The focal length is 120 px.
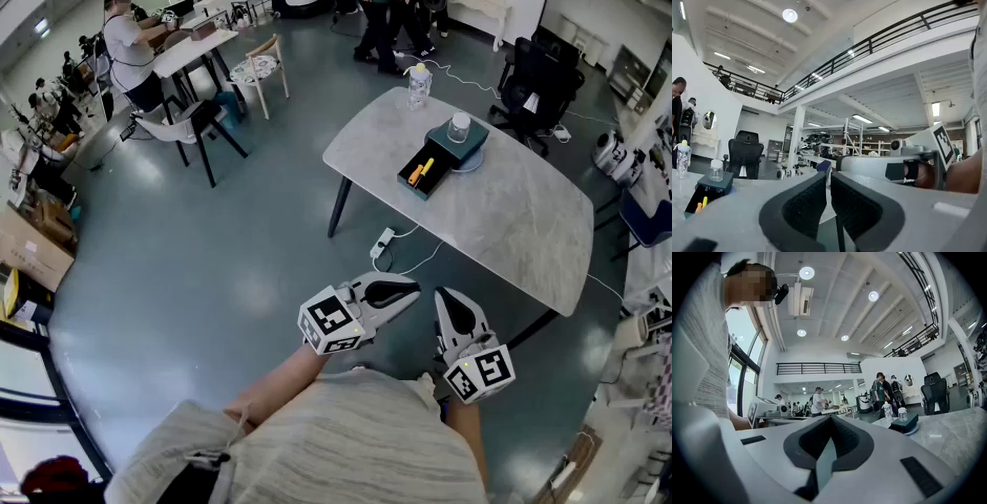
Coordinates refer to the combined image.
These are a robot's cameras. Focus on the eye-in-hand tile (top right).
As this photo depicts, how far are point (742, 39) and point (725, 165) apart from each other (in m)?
6.094

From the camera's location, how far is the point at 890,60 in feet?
5.398

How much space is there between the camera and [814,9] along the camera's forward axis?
296.0 cm

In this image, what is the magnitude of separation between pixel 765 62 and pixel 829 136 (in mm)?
5807

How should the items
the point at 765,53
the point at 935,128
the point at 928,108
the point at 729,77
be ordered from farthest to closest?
the point at 765,53, the point at 729,77, the point at 928,108, the point at 935,128

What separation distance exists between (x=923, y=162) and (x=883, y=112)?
15.439 feet

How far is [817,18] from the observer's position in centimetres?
331.0

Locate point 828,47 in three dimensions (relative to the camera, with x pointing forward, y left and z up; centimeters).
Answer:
(363.3, 2.0, 282.5)

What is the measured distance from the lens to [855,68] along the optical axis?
214.8cm

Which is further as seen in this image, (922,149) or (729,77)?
(729,77)

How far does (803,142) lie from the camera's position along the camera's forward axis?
3.533 m

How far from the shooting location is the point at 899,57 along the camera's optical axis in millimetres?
1521

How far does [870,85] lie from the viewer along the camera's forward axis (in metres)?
2.097

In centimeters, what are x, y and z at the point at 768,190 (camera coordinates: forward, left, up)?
(7.0, 4.1, -4.5)

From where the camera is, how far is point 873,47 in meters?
2.213

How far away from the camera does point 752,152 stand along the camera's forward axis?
59.91 inches

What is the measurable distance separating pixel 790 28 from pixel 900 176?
5.834 m

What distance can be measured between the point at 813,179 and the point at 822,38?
15.185ft

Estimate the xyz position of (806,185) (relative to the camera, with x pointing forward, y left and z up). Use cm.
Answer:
(8.3, 1.7, -4.5)

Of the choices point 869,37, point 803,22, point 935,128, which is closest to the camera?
point 935,128

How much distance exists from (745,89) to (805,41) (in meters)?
3.603

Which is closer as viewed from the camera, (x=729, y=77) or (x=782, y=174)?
(x=782, y=174)
